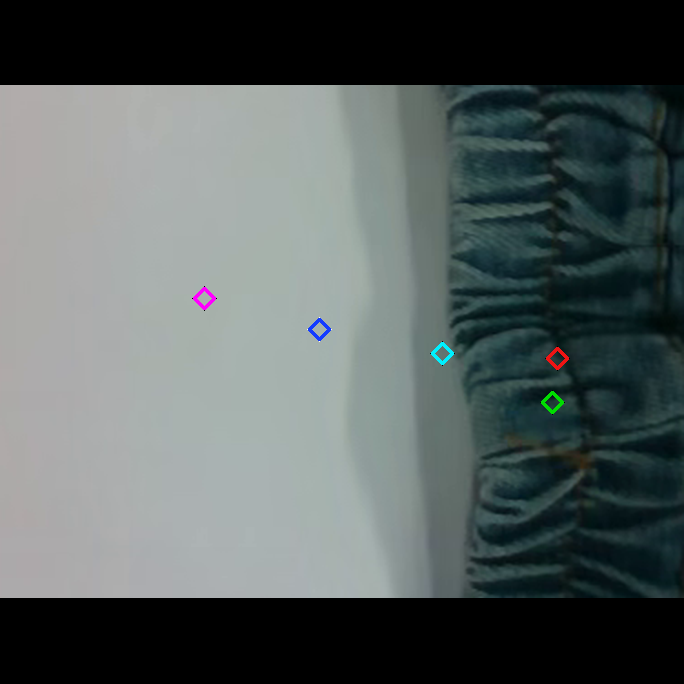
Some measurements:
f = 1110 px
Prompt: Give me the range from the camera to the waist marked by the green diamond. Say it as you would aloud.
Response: twenty centimetres

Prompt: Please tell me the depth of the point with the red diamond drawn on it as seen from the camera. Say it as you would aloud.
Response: twenty centimetres

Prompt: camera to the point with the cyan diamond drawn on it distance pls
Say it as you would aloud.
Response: twenty centimetres

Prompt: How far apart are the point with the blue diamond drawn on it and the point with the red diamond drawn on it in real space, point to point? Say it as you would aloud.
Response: four centimetres

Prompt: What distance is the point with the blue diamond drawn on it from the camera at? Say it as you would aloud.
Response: twenty centimetres

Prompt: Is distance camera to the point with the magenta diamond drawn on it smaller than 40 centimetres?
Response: yes

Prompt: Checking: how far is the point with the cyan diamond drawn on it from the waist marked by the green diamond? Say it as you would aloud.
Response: two centimetres

